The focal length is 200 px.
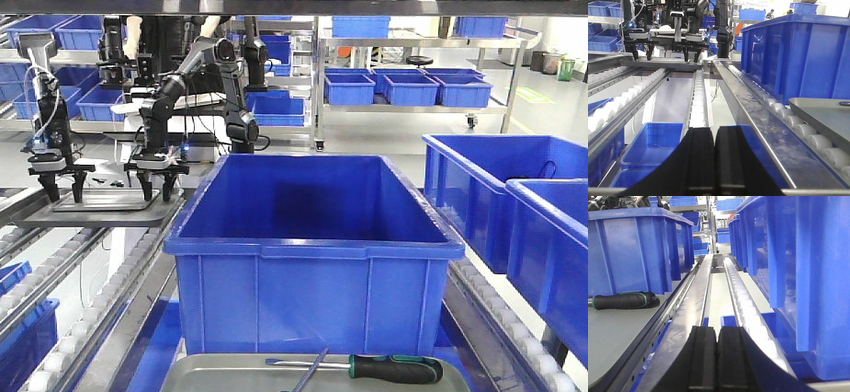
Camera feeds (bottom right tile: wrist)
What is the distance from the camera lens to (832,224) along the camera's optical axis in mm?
146

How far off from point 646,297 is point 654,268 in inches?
2.26

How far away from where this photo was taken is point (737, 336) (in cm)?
9.4

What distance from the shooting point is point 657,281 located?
0.372 metres

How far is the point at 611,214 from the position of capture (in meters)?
0.335

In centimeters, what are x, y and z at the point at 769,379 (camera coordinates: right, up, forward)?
(1.6, -3.0, 6.5)

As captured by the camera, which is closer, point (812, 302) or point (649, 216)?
point (812, 302)

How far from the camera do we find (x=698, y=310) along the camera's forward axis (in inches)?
14.48

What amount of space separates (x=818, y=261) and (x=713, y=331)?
4.48 inches

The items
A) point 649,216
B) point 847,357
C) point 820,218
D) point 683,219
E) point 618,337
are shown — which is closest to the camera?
point 820,218

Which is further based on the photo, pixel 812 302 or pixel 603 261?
pixel 603 261

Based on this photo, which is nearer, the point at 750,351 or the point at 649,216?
the point at 750,351

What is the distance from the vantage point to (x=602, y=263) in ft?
1.195

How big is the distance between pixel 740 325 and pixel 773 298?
0.061 m

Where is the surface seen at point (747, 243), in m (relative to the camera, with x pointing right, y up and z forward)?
(0.062, 0.097, 0.445)

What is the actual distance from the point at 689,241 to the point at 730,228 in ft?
1.238

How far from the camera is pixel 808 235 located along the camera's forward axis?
0.171 metres

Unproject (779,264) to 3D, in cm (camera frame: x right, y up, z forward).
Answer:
(7.8, 2.9, 26.0)

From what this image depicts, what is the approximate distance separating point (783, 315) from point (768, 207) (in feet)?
0.467

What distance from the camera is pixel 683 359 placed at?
0.079m

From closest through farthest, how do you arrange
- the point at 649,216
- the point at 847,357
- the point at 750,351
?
the point at 750,351 → the point at 847,357 → the point at 649,216

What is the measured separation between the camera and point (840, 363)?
0.588 ft

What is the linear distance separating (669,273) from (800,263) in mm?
272
